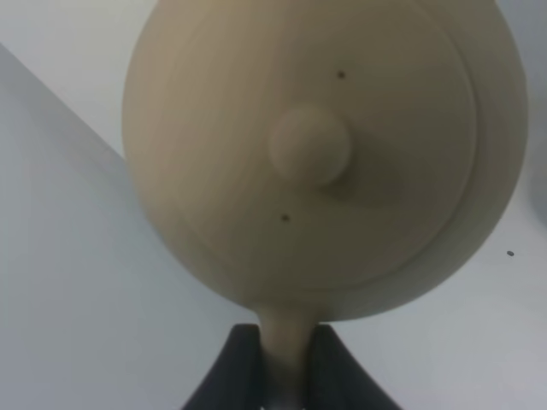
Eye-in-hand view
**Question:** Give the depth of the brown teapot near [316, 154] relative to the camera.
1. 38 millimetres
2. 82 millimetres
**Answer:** 2

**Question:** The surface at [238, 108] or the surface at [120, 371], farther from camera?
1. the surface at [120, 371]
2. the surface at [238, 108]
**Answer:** 1

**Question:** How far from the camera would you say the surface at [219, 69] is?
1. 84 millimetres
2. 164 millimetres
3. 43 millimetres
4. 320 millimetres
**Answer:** 1

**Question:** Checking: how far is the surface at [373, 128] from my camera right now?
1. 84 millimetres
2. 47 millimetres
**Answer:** 1

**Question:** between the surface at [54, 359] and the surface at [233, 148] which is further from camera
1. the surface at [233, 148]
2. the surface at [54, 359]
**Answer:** 2

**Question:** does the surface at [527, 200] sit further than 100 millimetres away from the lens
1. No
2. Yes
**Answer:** 2

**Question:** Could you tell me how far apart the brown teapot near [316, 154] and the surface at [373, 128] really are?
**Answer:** 10 millimetres.

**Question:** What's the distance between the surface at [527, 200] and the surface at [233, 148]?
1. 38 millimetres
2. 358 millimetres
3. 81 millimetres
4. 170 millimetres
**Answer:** 4

